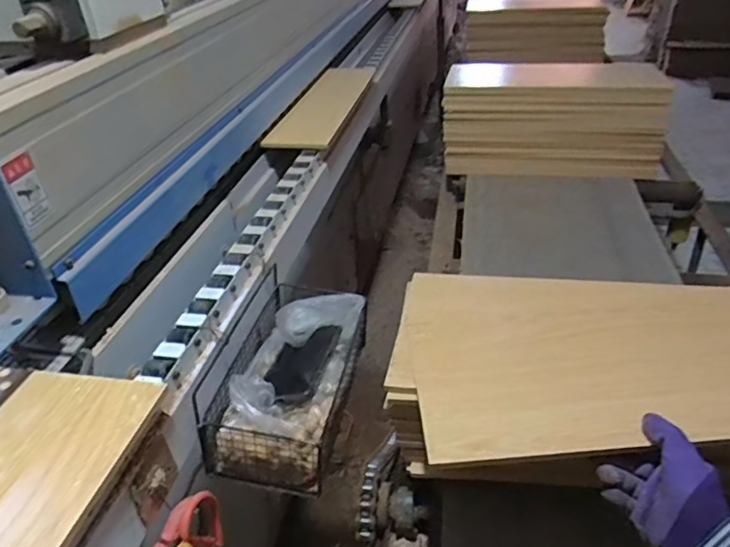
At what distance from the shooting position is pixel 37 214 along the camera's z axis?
1.745 feet

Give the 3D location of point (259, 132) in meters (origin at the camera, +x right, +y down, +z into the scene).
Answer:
(-0.198, -0.265, 1.071)

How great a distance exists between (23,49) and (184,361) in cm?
42.3

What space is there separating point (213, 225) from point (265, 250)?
169mm

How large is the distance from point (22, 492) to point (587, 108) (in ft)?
4.480

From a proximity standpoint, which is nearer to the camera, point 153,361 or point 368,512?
point 153,361

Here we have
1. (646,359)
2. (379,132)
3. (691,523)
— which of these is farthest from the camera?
(379,132)

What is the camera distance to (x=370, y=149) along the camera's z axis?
1842mm

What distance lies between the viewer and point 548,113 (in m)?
1.393

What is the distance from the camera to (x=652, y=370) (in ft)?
1.984

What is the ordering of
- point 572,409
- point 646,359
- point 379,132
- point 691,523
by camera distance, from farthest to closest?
point 379,132 → point 646,359 → point 572,409 → point 691,523

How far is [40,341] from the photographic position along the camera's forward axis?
1.973ft

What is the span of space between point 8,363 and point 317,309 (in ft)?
1.122

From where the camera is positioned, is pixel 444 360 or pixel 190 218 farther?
pixel 190 218

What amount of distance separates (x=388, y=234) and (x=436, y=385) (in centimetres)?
185.8

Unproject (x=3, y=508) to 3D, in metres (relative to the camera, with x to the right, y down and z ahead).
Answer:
(-0.273, 0.178, 0.434)

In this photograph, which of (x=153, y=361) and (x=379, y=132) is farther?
(x=379, y=132)

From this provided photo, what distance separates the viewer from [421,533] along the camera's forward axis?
74.3 cm

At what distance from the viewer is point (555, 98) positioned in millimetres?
1362

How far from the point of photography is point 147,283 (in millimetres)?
701

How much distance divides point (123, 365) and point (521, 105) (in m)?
1.057

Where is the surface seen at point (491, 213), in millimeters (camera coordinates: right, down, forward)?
(280, -133, 1256)

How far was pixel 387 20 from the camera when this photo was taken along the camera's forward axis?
2195 mm
